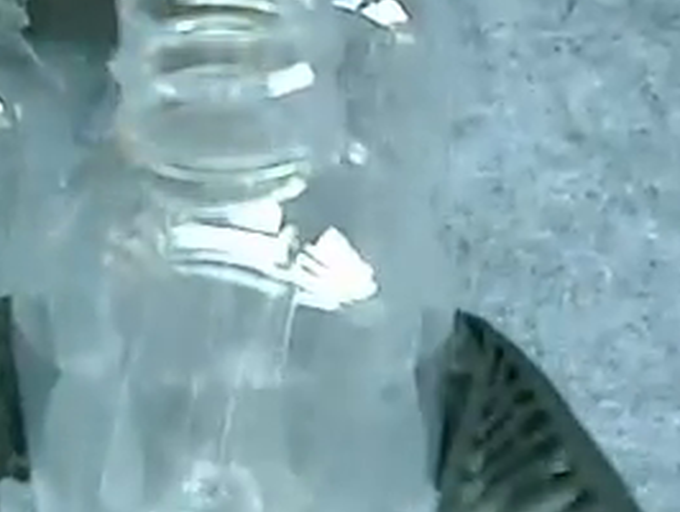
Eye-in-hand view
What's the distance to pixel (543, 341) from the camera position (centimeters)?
around 21 cm
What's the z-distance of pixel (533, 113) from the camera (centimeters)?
around 21 cm
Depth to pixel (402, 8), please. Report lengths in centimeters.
around 21 cm
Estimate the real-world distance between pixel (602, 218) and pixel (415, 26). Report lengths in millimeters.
around 48 mm
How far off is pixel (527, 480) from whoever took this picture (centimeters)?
around 10 cm
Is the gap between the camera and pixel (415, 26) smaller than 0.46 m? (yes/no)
yes
